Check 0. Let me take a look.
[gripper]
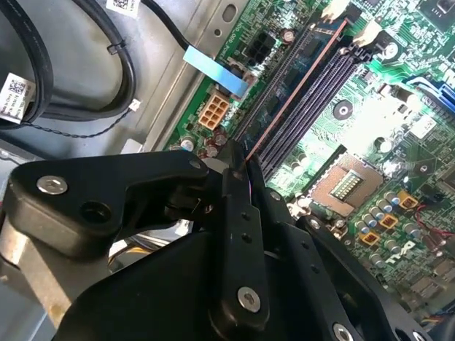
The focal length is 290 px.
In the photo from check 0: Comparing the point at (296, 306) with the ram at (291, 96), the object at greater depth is the ram at (291, 96).
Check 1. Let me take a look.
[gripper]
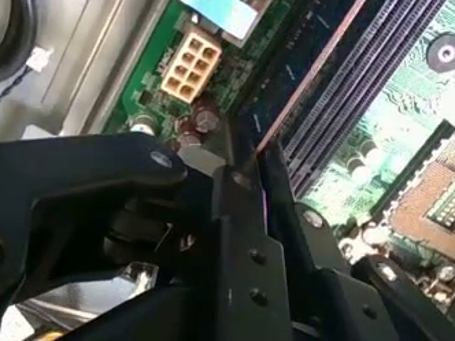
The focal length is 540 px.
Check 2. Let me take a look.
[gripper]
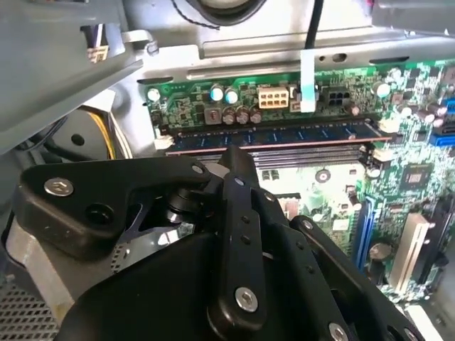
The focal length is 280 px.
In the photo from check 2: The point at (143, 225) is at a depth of 10.0 cm.
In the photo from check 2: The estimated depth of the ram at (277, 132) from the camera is 18.3 cm.
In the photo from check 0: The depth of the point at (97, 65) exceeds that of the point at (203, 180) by 6.1 cm.
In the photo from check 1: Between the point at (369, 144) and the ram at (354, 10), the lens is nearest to the ram at (354, 10).
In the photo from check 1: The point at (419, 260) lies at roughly 20.0 cm from the camera.
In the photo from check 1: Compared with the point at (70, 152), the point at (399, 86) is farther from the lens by 7.3 cm.
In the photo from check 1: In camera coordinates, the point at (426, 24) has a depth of 15.5 cm.
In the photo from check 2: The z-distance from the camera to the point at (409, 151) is 20.7 cm.
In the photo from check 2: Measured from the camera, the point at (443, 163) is 21.2 cm away.
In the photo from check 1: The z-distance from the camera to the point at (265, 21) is 15.4 cm.
